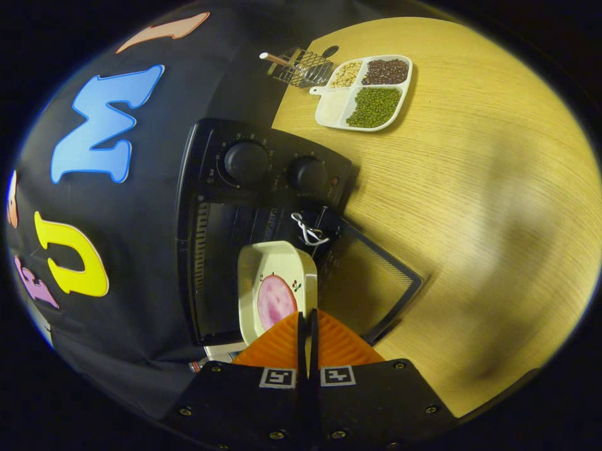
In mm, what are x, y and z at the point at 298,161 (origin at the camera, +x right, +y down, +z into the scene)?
(-2, -66, 177)

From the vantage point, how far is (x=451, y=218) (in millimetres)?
142

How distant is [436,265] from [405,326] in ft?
0.273

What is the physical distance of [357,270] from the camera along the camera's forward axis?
0.182 metres

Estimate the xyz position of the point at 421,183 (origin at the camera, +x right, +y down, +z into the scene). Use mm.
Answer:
(117, -47, 166)

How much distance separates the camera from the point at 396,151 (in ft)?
0.616

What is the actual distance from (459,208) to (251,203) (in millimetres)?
187

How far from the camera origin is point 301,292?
141 mm

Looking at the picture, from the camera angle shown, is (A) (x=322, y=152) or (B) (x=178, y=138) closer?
(A) (x=322, y=152)

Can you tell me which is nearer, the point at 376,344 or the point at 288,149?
the point at 288,149

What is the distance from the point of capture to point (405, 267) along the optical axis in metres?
0.138

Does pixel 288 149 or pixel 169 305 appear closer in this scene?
pixel 288 149

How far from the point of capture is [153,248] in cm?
44.2

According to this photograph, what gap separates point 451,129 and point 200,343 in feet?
1.489

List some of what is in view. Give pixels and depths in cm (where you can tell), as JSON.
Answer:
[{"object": "black electric oven", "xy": [264, 168], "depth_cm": 15.5}, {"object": "cream plate", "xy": [271, 266]}, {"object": "table", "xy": [497, 207]}, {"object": "small wire rack", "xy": [303, 66]}]

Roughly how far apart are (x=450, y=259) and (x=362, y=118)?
20.4cm

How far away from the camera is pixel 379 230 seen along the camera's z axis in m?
0.210

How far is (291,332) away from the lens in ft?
0.350
